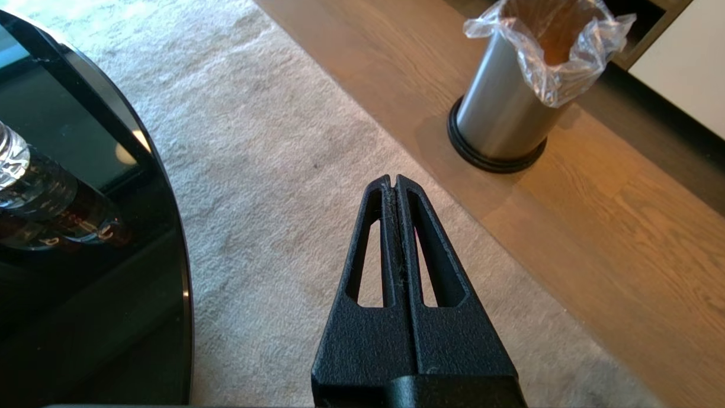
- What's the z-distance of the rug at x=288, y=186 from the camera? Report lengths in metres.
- 0.836 m
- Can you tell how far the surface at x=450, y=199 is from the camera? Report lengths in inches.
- 32.8 in
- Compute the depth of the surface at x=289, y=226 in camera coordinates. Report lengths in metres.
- 0.797 m
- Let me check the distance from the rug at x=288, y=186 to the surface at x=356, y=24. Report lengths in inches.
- 20.3 in
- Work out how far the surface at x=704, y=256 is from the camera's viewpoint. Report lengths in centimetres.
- 79.8 cm
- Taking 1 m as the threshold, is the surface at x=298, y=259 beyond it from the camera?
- No
